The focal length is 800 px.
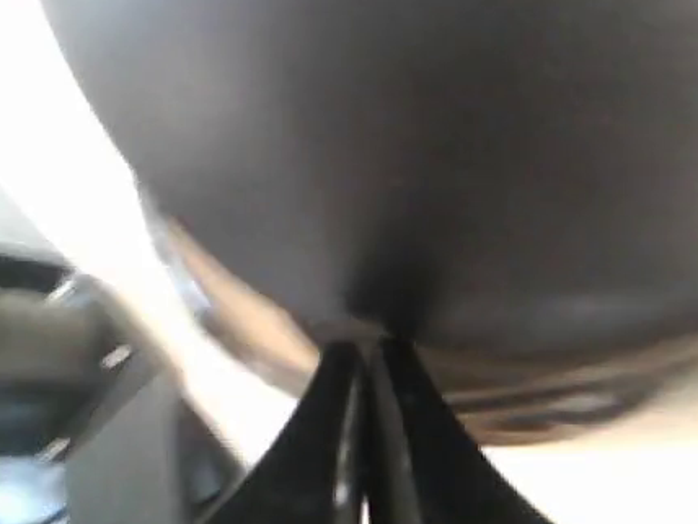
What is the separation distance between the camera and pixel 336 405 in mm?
97

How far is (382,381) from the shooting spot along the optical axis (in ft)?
0.340

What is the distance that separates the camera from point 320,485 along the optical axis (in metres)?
0.081

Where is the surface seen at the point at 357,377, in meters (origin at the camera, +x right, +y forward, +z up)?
(0.001, 0.105, -0.015)

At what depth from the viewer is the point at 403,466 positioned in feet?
0.282

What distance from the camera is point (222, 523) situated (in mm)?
74

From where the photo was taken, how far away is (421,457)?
0.086m

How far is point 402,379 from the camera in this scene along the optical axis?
4.07 inches

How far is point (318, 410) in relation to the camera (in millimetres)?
95

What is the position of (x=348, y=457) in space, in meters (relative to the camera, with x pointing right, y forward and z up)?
(0.000, 0.089, -0.021)

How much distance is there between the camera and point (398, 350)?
11.4 cm
